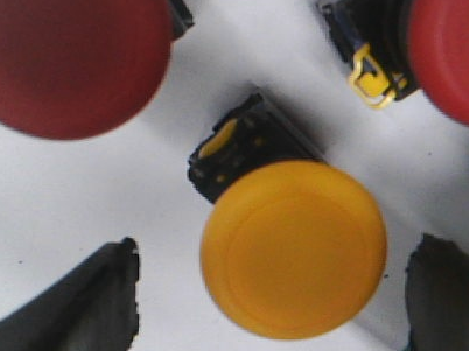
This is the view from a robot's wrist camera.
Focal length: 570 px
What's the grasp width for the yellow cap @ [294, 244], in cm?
It's about 3.8 centimetres across.
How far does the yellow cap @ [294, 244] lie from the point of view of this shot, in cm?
That's 11.5 centimetres.
